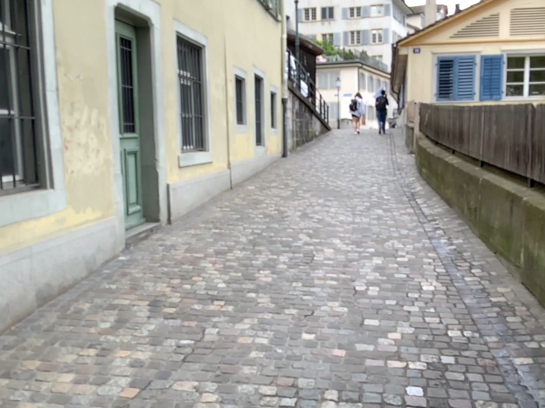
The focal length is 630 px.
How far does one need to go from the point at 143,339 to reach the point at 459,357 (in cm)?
180

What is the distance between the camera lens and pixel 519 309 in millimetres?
4173

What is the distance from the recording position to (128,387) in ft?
10.1

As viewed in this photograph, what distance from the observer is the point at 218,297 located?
4456 millimetres

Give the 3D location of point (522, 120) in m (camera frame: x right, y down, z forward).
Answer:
(1.88, -0.63, 4.70)

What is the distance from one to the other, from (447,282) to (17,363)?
3075mm

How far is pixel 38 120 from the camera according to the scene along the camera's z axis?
4.48m

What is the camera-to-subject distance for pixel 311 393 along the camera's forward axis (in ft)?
9.96

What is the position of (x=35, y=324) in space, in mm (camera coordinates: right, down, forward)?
(-1430, 730, 3887)

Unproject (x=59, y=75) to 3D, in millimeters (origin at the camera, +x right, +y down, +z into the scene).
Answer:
(-1457, -880, 4445)

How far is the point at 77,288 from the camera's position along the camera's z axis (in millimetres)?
4620

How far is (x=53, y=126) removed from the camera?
4399 millimetres

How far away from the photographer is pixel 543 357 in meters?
3.41

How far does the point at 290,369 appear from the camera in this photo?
3.30 metres
